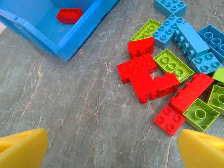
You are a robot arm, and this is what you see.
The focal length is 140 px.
- Judging by depth only, is the surface at (x=136, y=39) nearer to the viewer than the red brick at (x=69, y=15)? Yes or no?
- yes
- Between the surface at (x=196, y=59) and the surface at (x=63, y=22), which is further from where the shot was taken?
- The farther one is the surface at (x=63, y=22).
- Which is at less depth: the surface at (x=34, y=126) or the surface at (x=106, y=143)?
- The surface at (x=106, y=143) is closer.
- How much distance separates the camera from the surface at (x=208, y=29)? (in centimetres)
- Approximately 23.2 centimetres.
